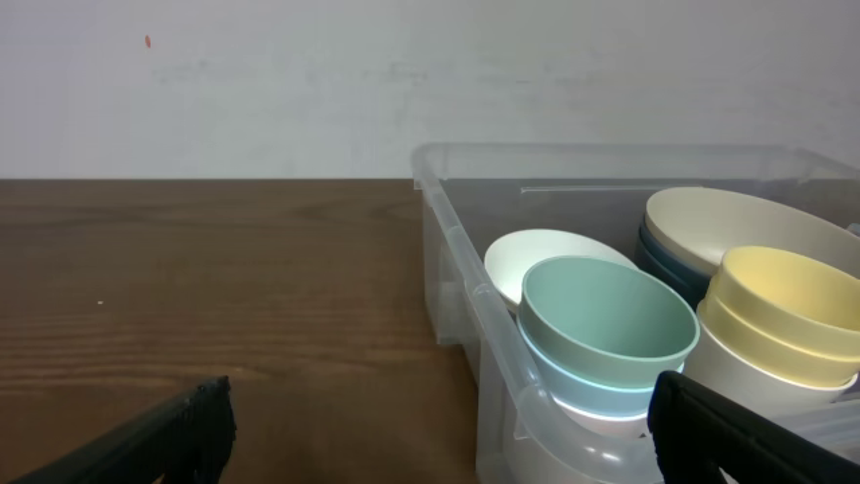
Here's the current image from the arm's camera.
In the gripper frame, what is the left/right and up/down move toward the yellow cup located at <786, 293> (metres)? right by 0.208; down by 0.066
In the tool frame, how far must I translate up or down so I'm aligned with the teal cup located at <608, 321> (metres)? down by 0.066
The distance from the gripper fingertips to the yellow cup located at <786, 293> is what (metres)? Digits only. 0.261
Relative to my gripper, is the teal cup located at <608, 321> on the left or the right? right
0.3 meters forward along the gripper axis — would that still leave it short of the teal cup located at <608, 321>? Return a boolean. False
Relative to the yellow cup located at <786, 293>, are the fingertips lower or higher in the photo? Lower
